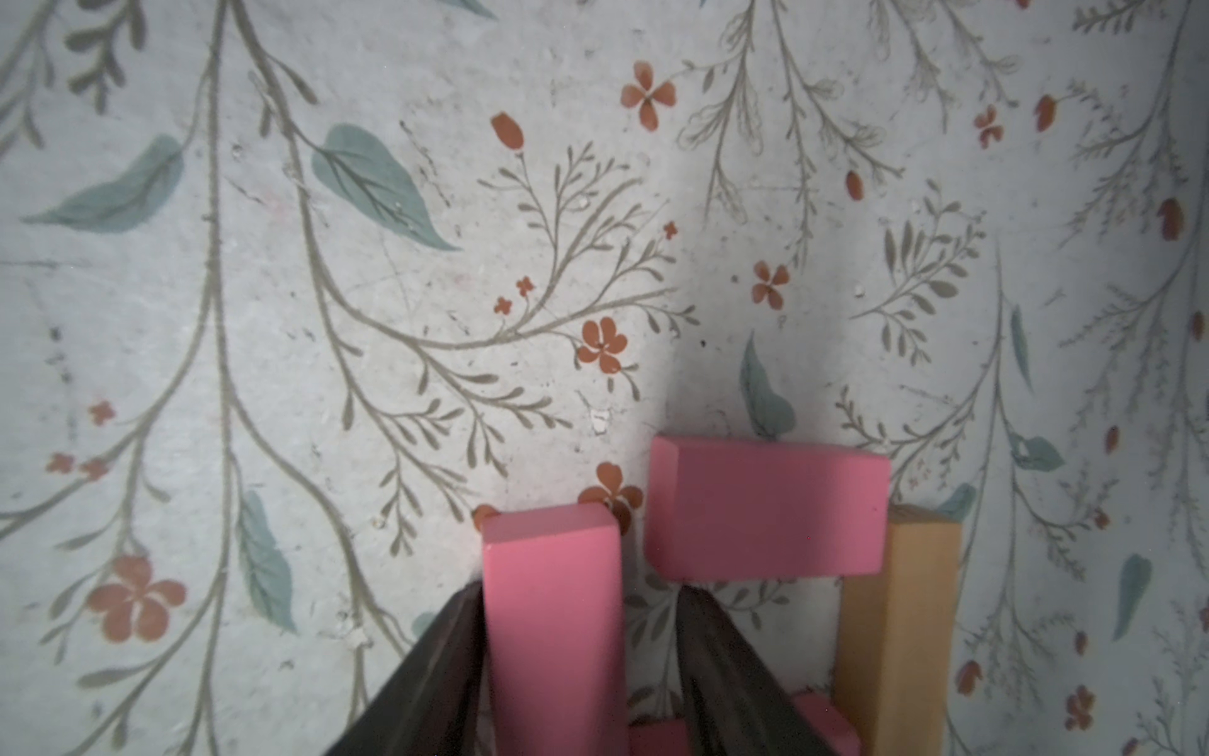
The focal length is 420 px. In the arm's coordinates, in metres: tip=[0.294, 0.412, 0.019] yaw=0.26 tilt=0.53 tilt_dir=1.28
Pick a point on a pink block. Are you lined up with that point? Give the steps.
Pink block: pixel (551, 552)
Going straight down, the gripper lands at: (588, 612)
Error right in the picture ≈ -0.011 m
Error up in the picture ≈ 0.017 m
Picture right, in the arm's axes = (cos(yaw), sin(yaw)) = (cos(0.26), sin(0.26)) = (0.966, 0.257)
Picture up, in the arm's axes = (-sin(yaw), cos(yaw)) = (-0.257, 0.966)
Move = error right * picture right + error up * picture up = -0.011 * (0.966, 0.257) + 0.017 * (-0.257, 0.966) = (-0.015, 0.014) m
Goal = tip + move = (0.294, 0.412) + (-0.015, 0.014) = (0.279, 0.426) m
Distance to move = sqrt((-0.015)^2 + 0.014^2) = 0.021 m
Lined up (within 0.02 m)? 0.021 >= 0.02, so no
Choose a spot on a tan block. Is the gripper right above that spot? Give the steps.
Tan block: pixel (900, 605)
Going straight down, the gripper lands at: (588, 612)
Error right in the picture ≈ 0.084 m
Error up in the picture ≈ -0.006 m
Picture right, in the arm's axes = (cos(yaw), sin(yaw)) = (cos(0.26), sin(0.26)) = (0.966, 0.257)
Picture up, in the arm's axes = (-sin(yaw), cos(yaw)) = (-0.257, 0.966)
Move = error right * picture right + error up * picture up = 0.084 * (0.966, 0.257) + (-0.006) * (-0.257, 0.966) = (0.083, 0.016) m
Goal = tip + move = (0.294, 0.412) + (0.083, 0.016) = (0.377, 0.428) m
Distance to move = sqrt(0.083^2 + 0.016^2) = 0.085 m
Lined up (within 0.02 m)? 0.085 >= 0.02, so no
